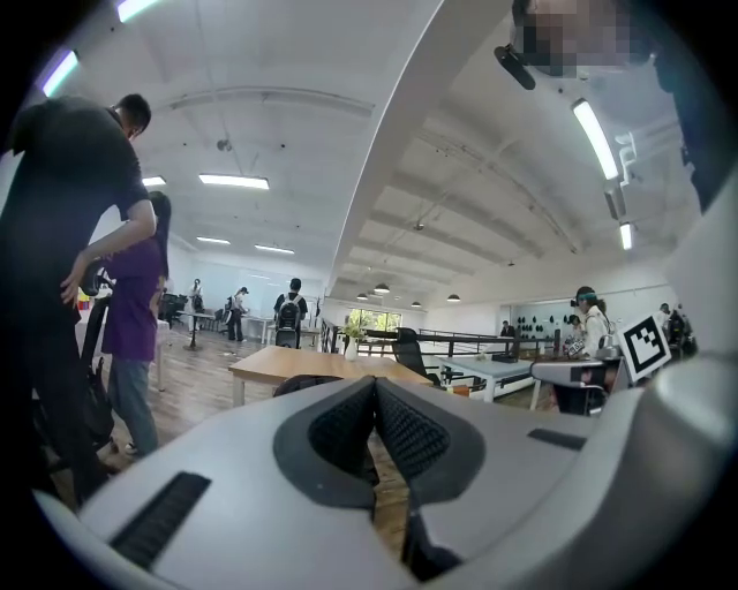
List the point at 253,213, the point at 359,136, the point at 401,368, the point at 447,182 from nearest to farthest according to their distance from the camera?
1. the point at 401,368
2. the point at 359,136
3. the point at 447,182
4. the point at 253,213

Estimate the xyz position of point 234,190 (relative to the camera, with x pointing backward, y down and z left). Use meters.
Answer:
(-3.202, -2.455, 3.270)

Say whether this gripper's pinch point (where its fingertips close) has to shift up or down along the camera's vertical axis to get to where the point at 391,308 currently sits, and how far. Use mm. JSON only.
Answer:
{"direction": "down", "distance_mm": 581}

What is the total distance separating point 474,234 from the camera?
14.407 feet

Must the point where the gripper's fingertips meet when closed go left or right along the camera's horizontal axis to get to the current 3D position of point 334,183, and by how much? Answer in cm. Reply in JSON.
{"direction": "left", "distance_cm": 73.1}

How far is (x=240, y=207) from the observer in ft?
12.92

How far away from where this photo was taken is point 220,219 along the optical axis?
4367mm

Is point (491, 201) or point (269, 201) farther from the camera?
point (269, 201)

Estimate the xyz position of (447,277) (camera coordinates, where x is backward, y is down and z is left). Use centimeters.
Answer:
(-710.5, -66.0, -332.1)

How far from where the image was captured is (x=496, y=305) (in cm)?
575.9

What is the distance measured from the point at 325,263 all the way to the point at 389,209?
3136 mm

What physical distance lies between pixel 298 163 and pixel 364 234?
9.658ft

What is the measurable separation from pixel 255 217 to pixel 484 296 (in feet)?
27.47

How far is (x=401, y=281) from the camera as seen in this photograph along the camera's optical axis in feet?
23.28

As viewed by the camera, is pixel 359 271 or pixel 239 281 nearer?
pixel 239 281

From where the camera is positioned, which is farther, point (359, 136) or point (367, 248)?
point (367, 248)

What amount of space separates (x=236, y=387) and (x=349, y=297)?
237.67 inches

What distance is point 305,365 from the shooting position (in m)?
1.08

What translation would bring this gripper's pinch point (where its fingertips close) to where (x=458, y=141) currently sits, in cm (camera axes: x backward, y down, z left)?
(-157.8, -202.0, -112.8)

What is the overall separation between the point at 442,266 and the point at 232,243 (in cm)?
772.8

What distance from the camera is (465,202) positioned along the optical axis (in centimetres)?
316.9

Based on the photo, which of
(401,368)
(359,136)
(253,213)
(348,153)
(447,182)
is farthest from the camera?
(253,213)

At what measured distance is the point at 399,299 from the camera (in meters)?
7.10

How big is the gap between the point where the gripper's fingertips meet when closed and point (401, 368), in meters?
1.39

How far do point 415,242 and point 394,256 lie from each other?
110.3 centimetres

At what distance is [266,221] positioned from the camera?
186.60 inches

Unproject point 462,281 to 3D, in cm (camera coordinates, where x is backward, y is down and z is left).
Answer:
(-682.8, -45.2, -388.5)
